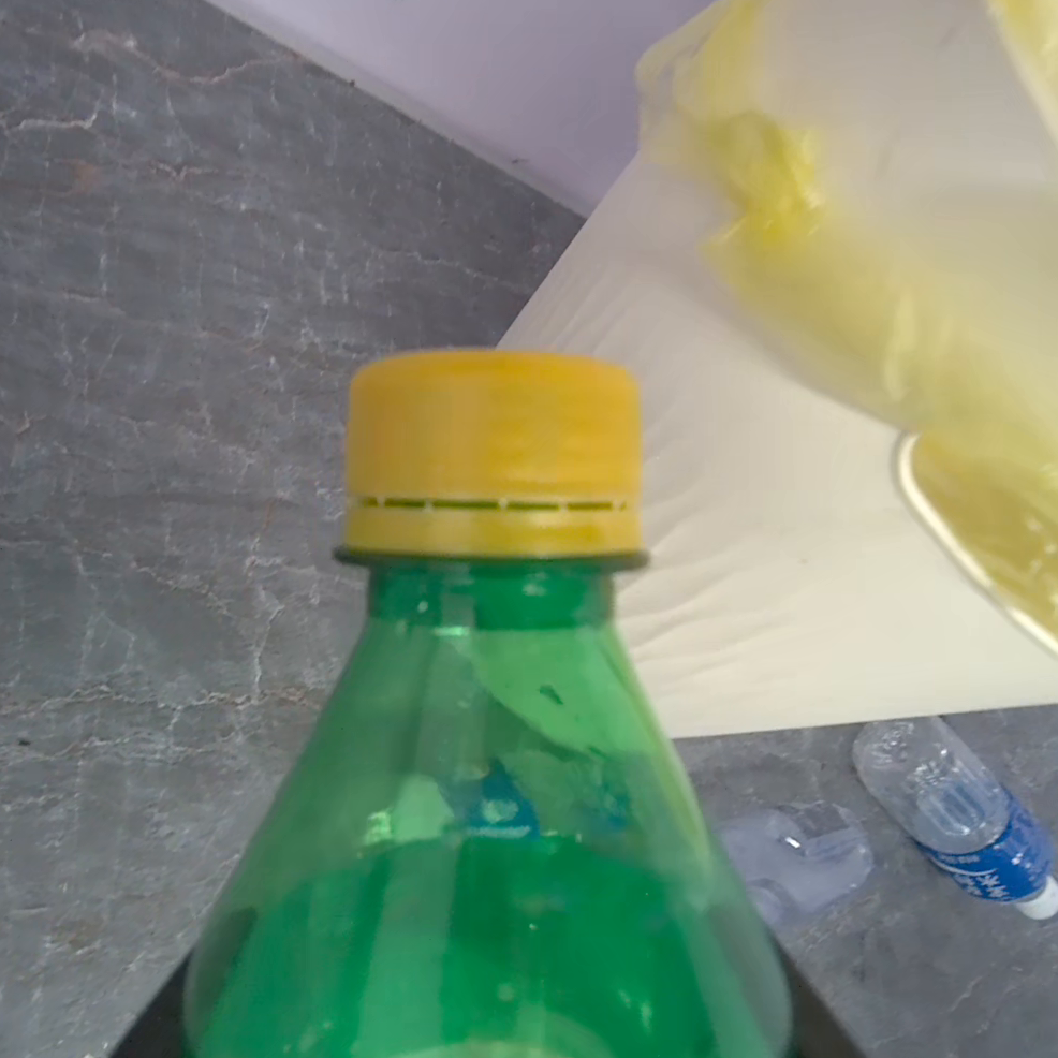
[request] If the robot clears objects from right to left in the image, which does it pick first, the yellow cap at (493, 445) or the blue-labelled bottle at (965, 821)?
[reply] the blue-labelled bottle
[request] A tray lid slides in from the camera's right side. Which is hidden first: the yellow cap at (493, 445) or the blue-labelled bottle at (965, 821)?
[reply] the blue-labelled bottle
